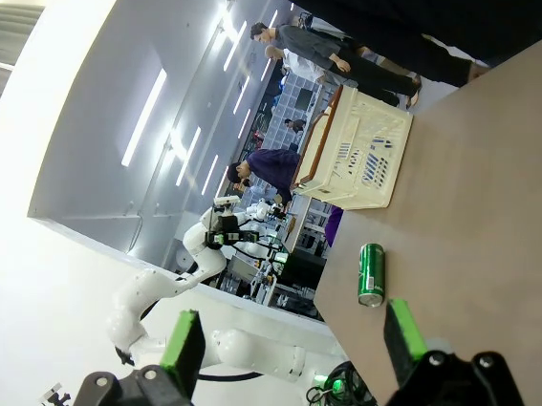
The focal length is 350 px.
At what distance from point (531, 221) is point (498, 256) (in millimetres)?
68

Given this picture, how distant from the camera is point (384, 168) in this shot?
0.788 m

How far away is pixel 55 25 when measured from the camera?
1.675m

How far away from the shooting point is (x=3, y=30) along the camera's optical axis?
76.88 inches

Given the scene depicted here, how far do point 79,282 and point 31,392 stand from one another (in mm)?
702

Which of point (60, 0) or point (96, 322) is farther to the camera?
point (60, 0)

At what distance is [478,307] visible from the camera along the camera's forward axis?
0.381 m

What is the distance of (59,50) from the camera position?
5.432 ft

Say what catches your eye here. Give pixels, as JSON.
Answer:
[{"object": "green can", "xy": [371, 273]}, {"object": "Shopping basket", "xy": [363, 160]}]

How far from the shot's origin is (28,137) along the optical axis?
1544mm

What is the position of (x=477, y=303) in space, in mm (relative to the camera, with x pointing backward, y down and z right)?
(-387, 130, 271)

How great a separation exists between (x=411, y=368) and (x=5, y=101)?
224.4cm

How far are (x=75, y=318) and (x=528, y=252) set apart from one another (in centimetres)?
156.8

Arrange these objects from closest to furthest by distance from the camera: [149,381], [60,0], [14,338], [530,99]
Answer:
1. [149,381]
2. [530,99]
3. [14,338]
4. [60,0]

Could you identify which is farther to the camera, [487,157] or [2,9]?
[2,9]

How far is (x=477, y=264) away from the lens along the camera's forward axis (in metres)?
0.421

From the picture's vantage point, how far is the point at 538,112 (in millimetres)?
349

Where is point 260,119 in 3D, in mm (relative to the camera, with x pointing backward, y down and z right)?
(-5153, -1253, -153)
